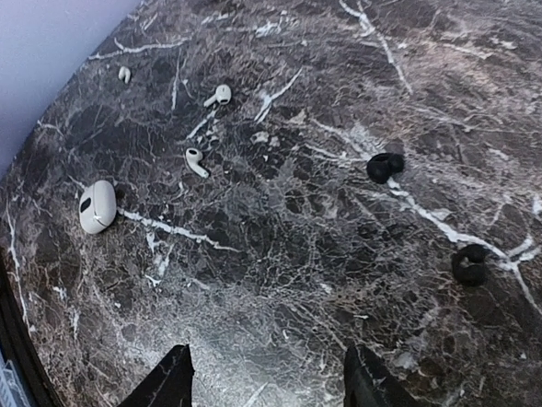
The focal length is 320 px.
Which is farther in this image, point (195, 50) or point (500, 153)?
point (195, 50)

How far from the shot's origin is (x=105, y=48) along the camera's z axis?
0.492 meters

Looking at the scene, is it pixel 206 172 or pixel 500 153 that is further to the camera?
pixel 206 172

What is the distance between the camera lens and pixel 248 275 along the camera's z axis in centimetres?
21.8

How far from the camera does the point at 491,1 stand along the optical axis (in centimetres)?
24.0

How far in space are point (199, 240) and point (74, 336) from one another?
0.170 m

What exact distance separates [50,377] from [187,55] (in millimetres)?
412

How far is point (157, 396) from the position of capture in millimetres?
62

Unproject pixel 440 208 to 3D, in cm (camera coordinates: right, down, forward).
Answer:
(11.2, 0.3, 19.0)

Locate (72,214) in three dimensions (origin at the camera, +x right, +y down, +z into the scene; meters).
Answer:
(-0.234, 0.013, 0.321)

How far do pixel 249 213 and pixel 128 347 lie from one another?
0.504 feet

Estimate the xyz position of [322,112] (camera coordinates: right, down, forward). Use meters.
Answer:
(0.043, -0.075, 0.253)

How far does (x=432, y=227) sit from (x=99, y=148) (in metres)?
0.366

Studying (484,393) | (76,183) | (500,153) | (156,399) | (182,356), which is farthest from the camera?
(76,183)

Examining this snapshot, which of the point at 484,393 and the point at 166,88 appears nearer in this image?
the point at 484,393

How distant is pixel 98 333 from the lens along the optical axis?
0.243 meters

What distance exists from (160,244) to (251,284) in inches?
3.65

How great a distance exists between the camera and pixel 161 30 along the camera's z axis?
42.7cm

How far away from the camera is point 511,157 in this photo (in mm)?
182

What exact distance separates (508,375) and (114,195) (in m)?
0.356

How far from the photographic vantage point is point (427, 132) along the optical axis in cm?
21.3

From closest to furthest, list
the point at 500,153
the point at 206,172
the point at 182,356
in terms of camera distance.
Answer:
the point at 182,356, the point at 500,153, the point at 206,172

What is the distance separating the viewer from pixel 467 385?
0.141m
